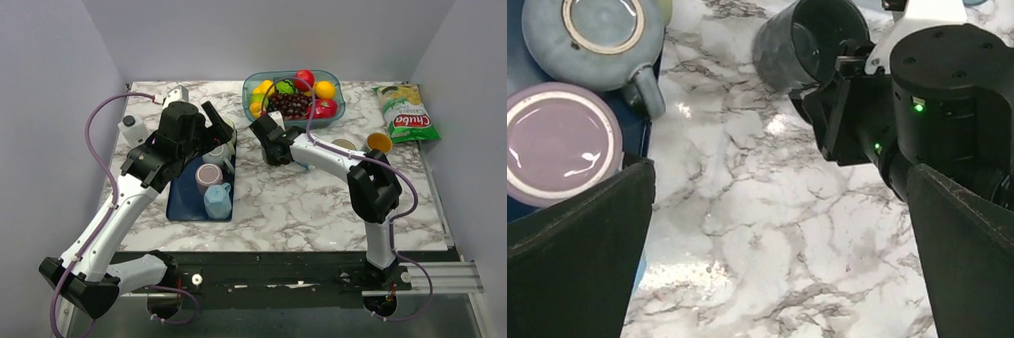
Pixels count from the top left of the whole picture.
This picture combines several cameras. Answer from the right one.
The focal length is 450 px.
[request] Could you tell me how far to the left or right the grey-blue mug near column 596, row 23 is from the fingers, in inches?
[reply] Left by 5.2 inches
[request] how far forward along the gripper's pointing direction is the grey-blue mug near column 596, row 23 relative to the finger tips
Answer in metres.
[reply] About 0.166 metres
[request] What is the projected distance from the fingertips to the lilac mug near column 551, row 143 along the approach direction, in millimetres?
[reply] About 93 millimetres
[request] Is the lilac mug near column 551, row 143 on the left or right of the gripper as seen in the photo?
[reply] Left
